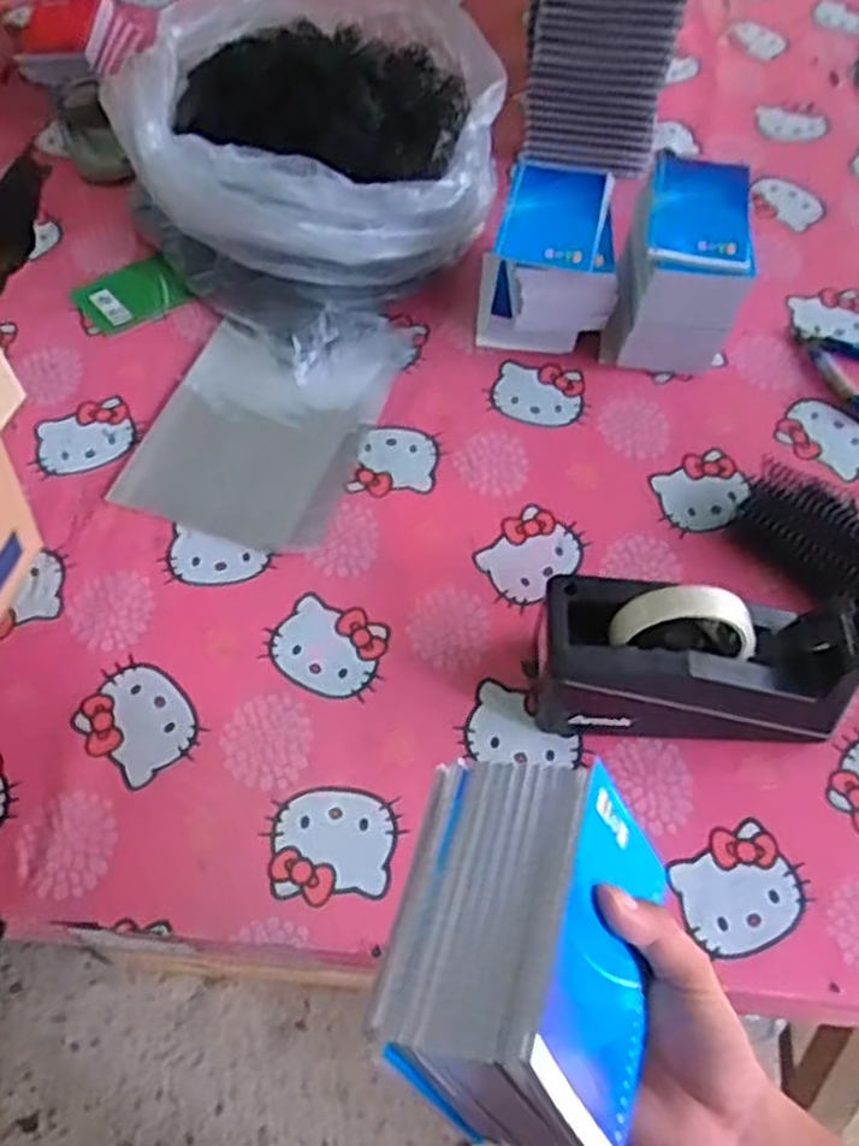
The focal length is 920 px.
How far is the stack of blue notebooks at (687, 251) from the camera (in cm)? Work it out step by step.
Edge pixels: (716, 162), (660, 374)
True span ≈ 18.9 cm
Apparent span = √((716 - 660)² + (374 - 162)²) = 219 px
Depth = focal length · true span / apparent span = 920 · 18.9 / 219 = 79.4 cm
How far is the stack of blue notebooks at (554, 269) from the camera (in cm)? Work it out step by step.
Edge pixels: (543, 166), (543, 353)
True span ≈ 16.4 cm
Apparent span = 353 - 166 = 187 px
Depth = focal length · true span / apparent span = 920 · 16.4 / 187 = 80.7 cm
